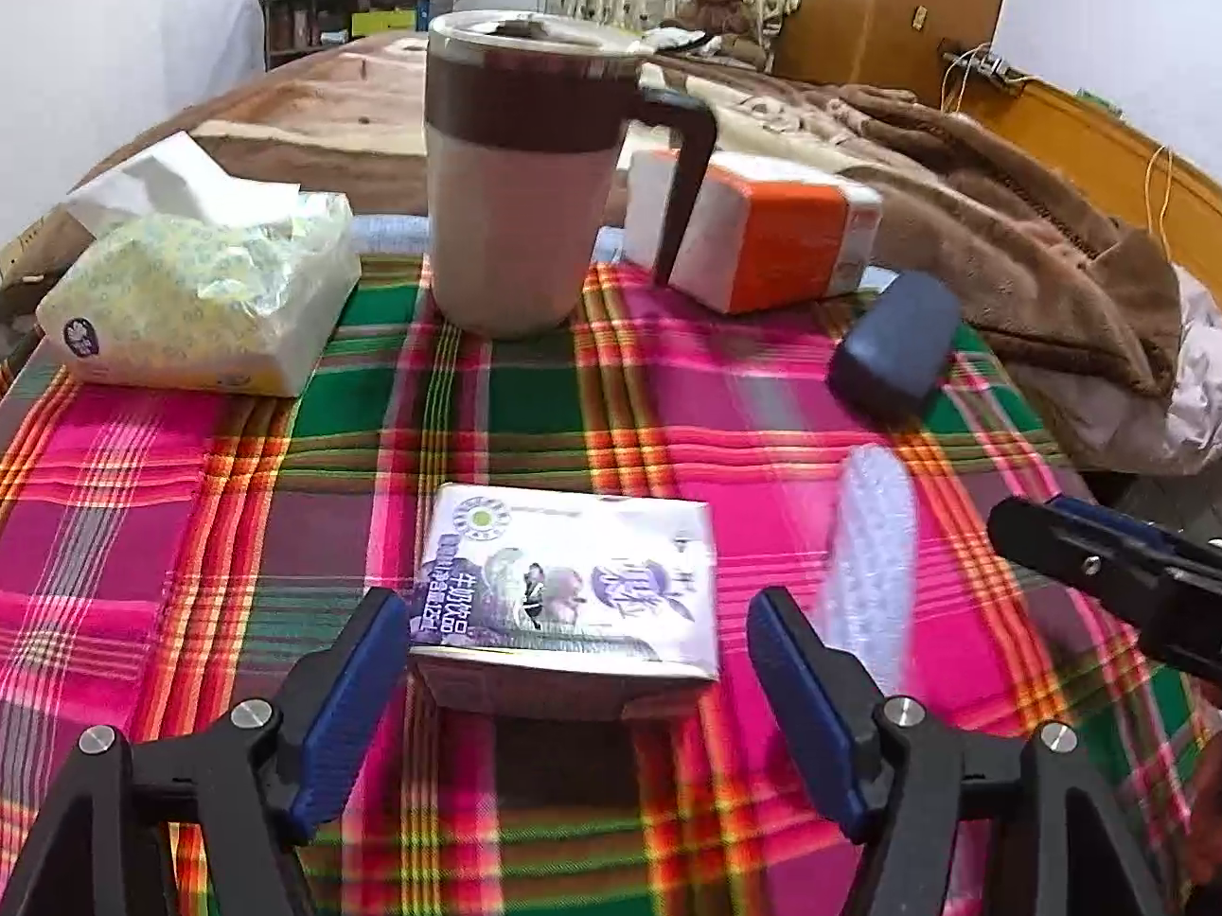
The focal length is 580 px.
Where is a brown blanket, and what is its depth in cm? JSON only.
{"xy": [1064, 289], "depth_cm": 52.2}
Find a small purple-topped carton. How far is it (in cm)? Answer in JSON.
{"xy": [549, 605], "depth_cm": 12.5}
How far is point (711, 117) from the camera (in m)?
0.20
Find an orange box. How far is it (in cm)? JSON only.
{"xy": [775, 233], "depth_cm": 25.7}
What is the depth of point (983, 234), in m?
0.58
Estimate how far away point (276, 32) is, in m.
1.61
